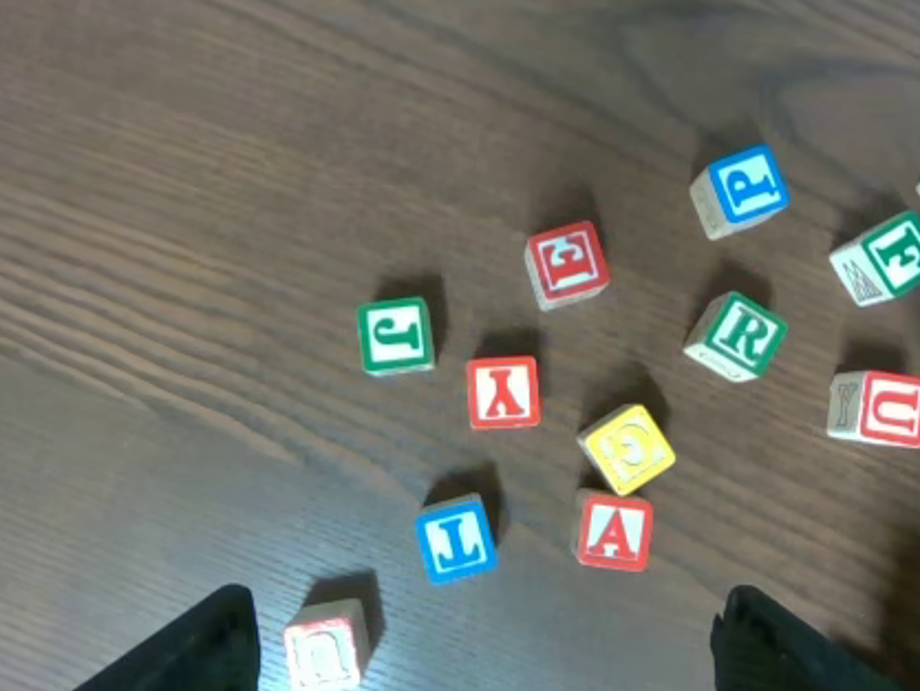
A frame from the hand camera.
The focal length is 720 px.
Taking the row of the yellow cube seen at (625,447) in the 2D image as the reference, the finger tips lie below it.
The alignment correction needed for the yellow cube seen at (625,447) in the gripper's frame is 6.3 cm to the right and 9.4 cm down.
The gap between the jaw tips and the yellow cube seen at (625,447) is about 22.6 cm.
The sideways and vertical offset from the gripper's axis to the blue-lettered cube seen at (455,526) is 1.1 cm to the left and 12.3 cm down.
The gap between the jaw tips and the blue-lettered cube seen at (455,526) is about 21.7 cm.
